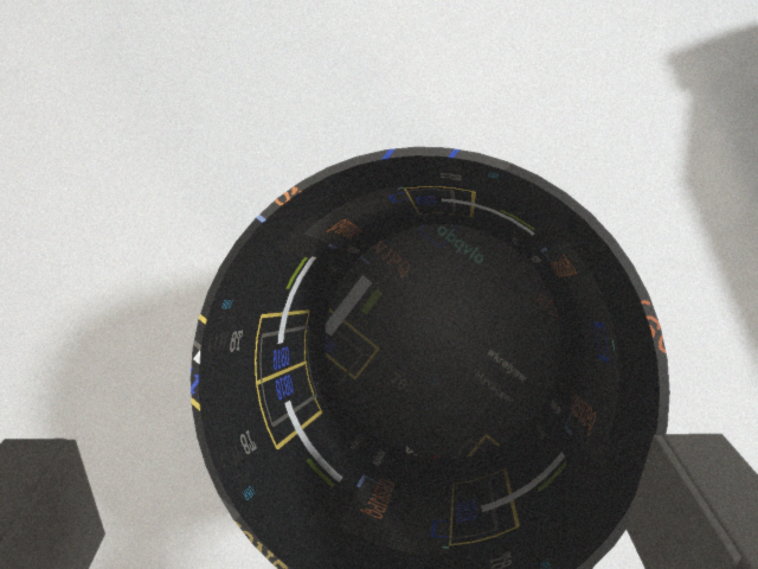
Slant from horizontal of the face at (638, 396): 90 degrees
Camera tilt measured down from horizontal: 81 degrees
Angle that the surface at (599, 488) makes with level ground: 90 degrees
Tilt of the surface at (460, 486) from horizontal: 90 degrees
